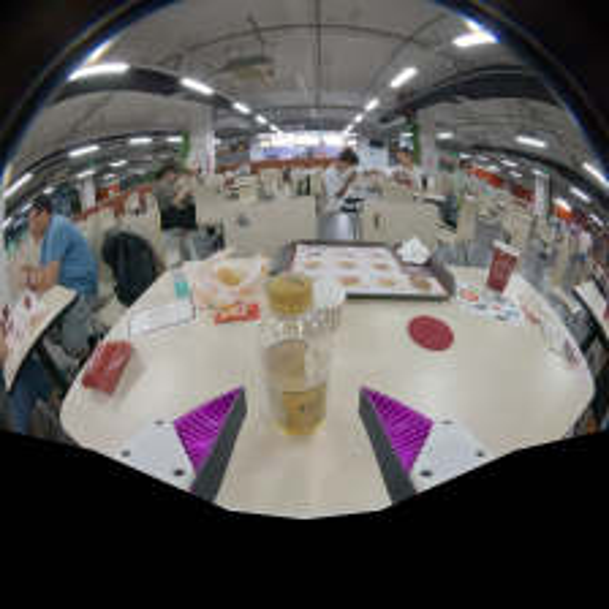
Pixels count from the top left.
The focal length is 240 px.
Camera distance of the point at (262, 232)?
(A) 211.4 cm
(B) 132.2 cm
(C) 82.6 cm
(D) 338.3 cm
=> (C)
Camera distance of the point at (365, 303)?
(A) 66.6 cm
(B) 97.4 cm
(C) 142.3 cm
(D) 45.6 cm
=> (D)
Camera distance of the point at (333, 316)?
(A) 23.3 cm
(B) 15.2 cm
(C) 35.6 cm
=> (C)
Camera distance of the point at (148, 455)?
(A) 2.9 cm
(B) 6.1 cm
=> (B)
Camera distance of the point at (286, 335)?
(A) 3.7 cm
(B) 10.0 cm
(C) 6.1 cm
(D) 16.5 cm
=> (D)
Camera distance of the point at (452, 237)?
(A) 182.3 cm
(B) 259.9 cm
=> (A)
